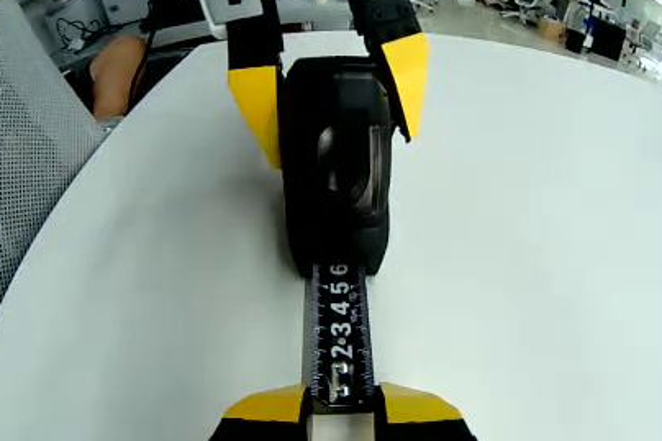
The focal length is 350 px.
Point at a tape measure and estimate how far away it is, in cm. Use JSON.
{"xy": [340, 320], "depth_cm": 13.1}
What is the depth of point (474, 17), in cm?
358.9
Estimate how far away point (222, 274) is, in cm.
16.7
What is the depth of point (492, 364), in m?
0.130
